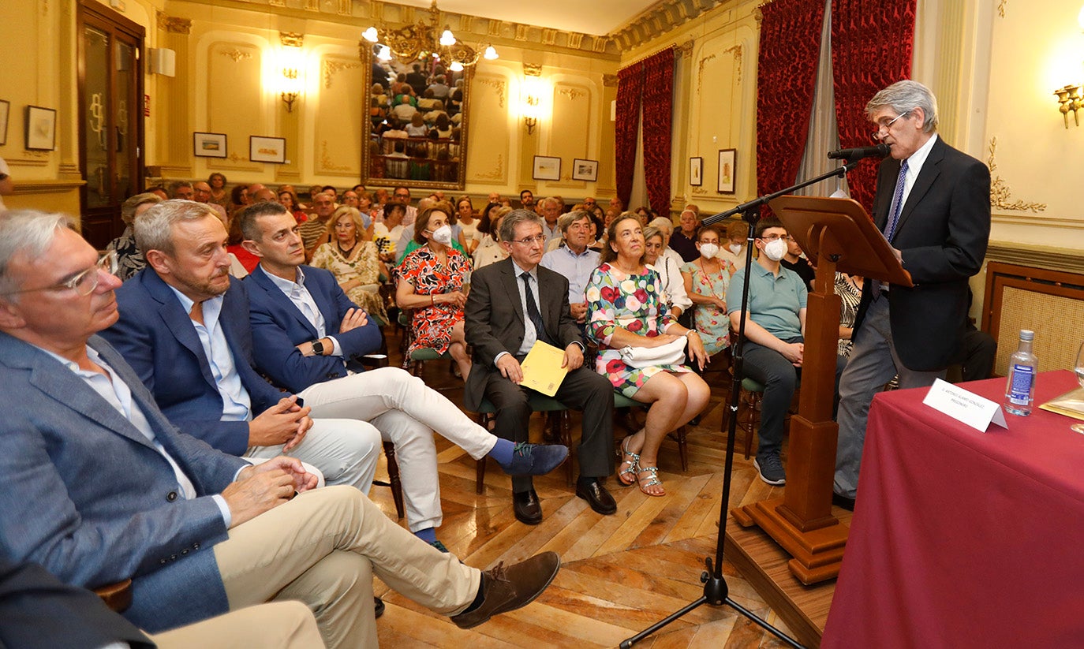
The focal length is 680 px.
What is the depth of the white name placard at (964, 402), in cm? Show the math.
Edge pixels: (928, 390), (1007, 427)
Real size parallel to the image plane ~ 21.0 cm
Apparent size = sqrt((1007 - 928)**2 + (427 - 390)**2) = 87 px
Depth = focal length * real size / apparent size = 680 * 21.0 / 87 = 164.1 cm
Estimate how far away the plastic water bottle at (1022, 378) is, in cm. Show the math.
Edge pixels: (1027, 329), (1017, 415)
Real size parallel to the image plane ~ 21.7 cm
Apparent size = sqrt((1027 - 1017)**2 + (415 - 329)**2) = 87 px
Depth = focal length * real size / apparent size = 680 * 21.7 / 87 = 169.6 cm
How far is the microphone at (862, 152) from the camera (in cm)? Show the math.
Edge pixels: (827, 157), (890, 149)
Real size parallel to the image plane ~ 20.2 cm
Apparent size = sqrt((890 - 827)**2 + (157 - 149)**2) = 64 px
Depth = focal length * real size / apparent size = 680 * 20.2 / 64 = 214.6 cm
